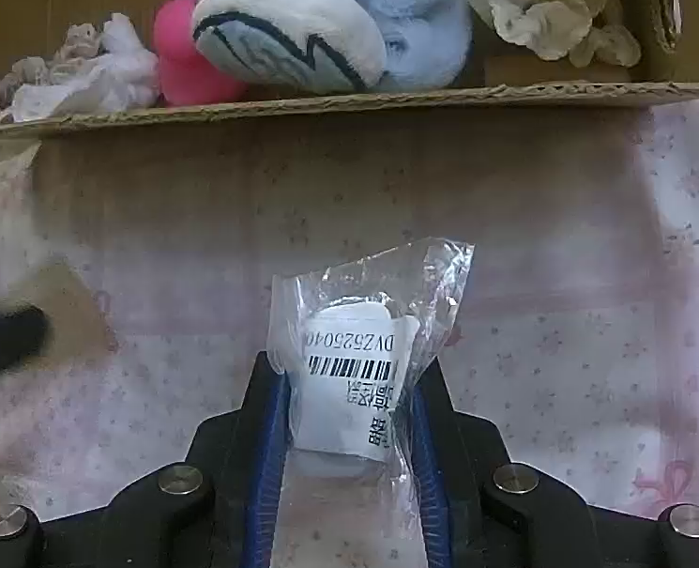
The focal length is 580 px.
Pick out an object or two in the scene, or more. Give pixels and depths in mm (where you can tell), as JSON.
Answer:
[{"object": "barcode label", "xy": [366, 354], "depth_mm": 114}, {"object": "whitish cloth", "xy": [71, 69]}, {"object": "blue plush slipper", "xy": [343, 7], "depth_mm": 145}, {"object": "cream scrunchie", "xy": [556, 7], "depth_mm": 149}]

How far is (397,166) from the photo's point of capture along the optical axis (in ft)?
0.594

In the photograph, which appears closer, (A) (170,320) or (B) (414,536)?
(B) (414,536)

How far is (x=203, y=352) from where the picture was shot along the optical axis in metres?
0.197

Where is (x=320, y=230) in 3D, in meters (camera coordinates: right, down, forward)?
(-0.009, -0.017, 0.188)

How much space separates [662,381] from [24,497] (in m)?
0.225

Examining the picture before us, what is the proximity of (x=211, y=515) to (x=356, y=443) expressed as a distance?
0.040 m

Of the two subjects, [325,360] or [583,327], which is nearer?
[325,360]

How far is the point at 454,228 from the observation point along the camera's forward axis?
0.172m

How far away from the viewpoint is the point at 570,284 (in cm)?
15.7

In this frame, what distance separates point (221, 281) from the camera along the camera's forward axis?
19.8 centimetres

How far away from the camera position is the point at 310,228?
189mm

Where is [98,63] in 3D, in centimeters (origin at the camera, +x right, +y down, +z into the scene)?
(-10.4, -8.9, 21.0)

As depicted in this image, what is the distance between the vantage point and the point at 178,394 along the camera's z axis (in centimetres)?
19.7

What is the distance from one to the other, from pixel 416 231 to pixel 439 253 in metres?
0.051

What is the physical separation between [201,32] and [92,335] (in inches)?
4.86

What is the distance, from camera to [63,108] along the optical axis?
186 mm

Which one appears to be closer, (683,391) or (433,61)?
(683,391)
